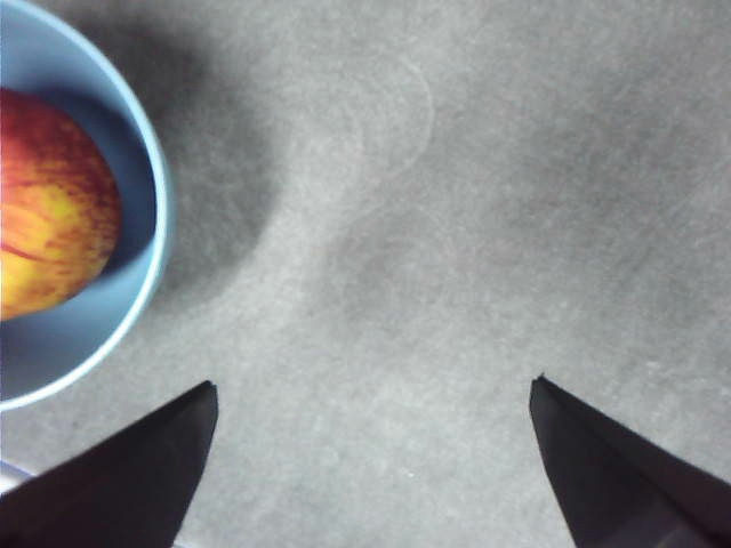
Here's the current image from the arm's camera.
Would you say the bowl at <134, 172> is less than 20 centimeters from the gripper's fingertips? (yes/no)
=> Yes.
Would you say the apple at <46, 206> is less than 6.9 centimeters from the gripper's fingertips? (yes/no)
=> No.
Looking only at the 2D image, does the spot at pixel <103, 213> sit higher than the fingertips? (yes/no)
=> Yes.
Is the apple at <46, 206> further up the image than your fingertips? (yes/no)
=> Yes.
